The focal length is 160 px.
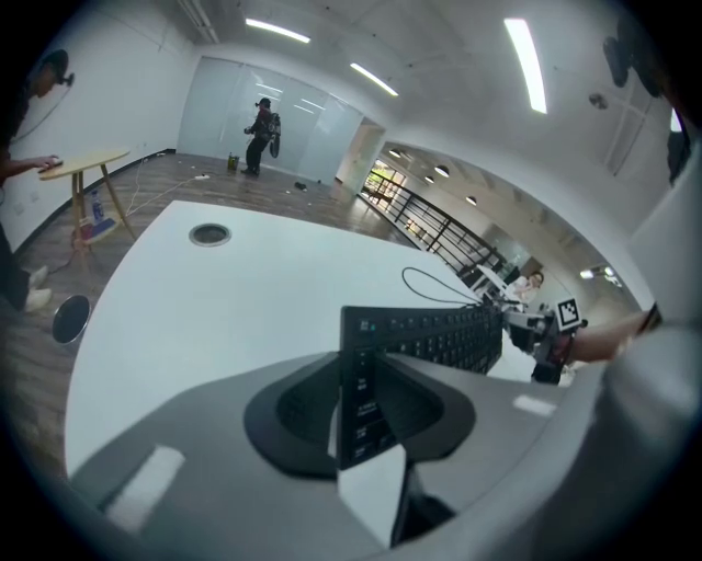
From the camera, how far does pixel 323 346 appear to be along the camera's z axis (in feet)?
0.574

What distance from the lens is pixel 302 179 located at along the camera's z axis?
11.701 ft

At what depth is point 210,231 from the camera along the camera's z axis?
209 mm

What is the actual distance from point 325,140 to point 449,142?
9.077ft

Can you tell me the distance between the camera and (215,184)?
5.557 ft

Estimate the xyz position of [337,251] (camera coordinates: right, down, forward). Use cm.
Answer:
(-2.5, -5.1, 32.4)

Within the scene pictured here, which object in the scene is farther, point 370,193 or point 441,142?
point 370,193

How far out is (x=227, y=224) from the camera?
0.240m

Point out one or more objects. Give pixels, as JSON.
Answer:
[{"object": "keyboard", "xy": [439, 335]}]

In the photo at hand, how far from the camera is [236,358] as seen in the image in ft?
0.413

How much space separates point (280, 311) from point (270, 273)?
0.197ft

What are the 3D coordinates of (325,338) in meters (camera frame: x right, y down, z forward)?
(-0.028, 0.071, 0.184)

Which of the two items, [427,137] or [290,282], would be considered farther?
[427,137]

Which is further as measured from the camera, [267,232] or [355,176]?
[355,176]

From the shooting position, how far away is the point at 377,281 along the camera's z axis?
312 mm

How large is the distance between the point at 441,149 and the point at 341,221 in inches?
104.60

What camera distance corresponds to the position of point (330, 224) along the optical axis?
7.441 ft

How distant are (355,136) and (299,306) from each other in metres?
6.120
